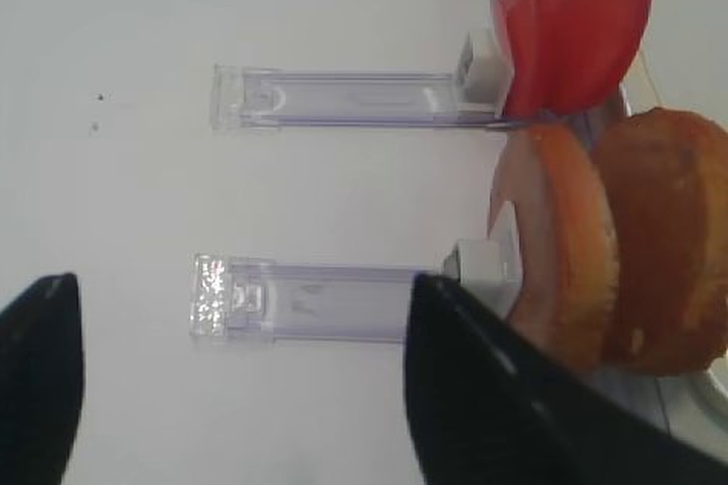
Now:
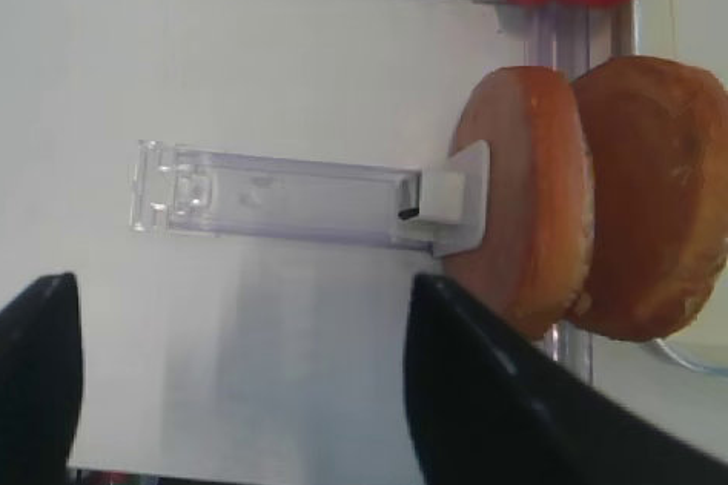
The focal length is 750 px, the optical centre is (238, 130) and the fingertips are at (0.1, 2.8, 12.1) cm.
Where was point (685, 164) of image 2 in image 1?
[687, 174]
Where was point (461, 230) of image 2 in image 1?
[503, 292]
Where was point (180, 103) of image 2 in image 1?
[232, 224]
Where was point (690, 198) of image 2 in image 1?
[699, 201]
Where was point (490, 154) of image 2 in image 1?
[515, 211]
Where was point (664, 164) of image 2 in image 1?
[669, 183]
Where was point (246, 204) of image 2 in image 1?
[299, 310]
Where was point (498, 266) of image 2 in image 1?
[538, 309]
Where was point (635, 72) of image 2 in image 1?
[630, 127]
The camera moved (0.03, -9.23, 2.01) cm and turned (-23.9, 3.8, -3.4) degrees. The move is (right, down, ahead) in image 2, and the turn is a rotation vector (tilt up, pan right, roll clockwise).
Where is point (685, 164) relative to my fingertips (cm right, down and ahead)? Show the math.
Same point in image 1: (687, 174)
Lens distortion: small
Corrected for the turn = (687, 174) rotated by (23.9, -3.8, 3.4) degrees = (651, -120)
Parallax in y = -120 - 164 = -284 px
Pixels from centre = -120 - 130 = -250 px
Depth = (focal length × move down - pixels from centre × move ahead) / parallax = (750 × (-9.23) - (-250) × 2.01) / (-284) = (-6922.5 - (-502.5)) / (-284) = -6420 / (-284) = 22.6 cm
Right of the camera ≈ 13.3 cm
Down from the camera ≈ 1.0 cm
Offset = (right, down, depth) - fingertips = (13.3, 1.0, 22.6) - (0.1, 2.8, 12.1) = (13.2, -1.8, 10.5) cm
Between the fingers? no
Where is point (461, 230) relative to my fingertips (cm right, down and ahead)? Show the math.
Same point in image 1: (503, 292)
Lens distortion: small
Corrected for the turn = (503, 292) rotated by (23.9, -3.8, 3.4) degrees = (446, -12)
Parallax in y = -12 - 230 = -242 px
Pixels from centre = -12 - 130 = -142 px
Depth = (focal length × move down - pixels from centre × move ahead) / parallax = (750 × (-9.23) - (-142) × 2.01) / (-242) = (-6922.5 - (-285.42)) / (-242) = -6637.08 / (-242) = 27.4 cm
Right of the camera = (x - centre x) × depth / focal length = (461 - 238) × 27.4 / 750 = 8.1 cm
Down from the camera = (y - centre y) × depth / focal length = (230 - 130) × 27.4 / 750 = 3.7 cm
Offset = (right, down, depth) - fingertips = (8.1, 3.7, 27.4) - (0.1, 2.8, 12.1) = (8.0, 0.9, 15.3) cm
Between the fingers? no
